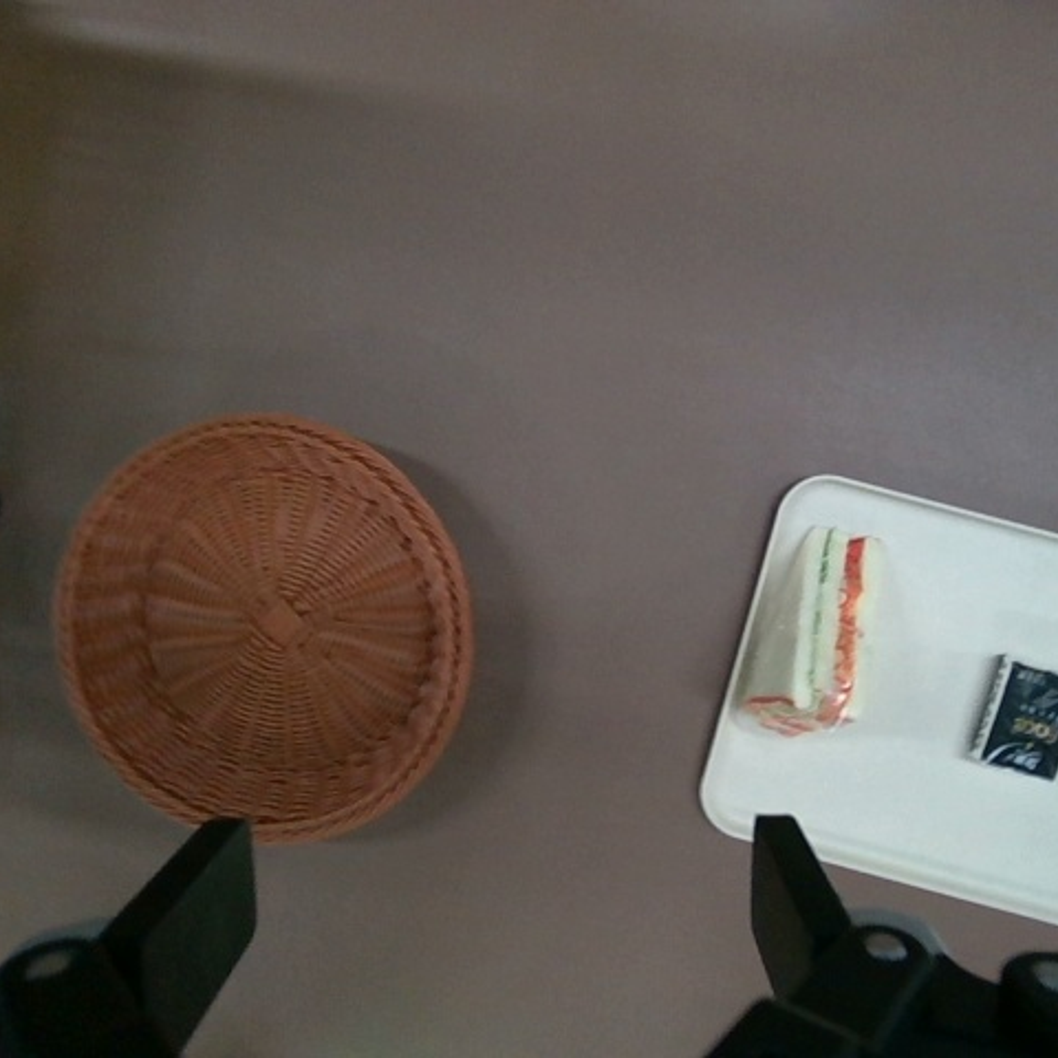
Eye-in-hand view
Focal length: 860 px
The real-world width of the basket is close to 29.2 centimetres.
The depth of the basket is 61.7 centimetres.
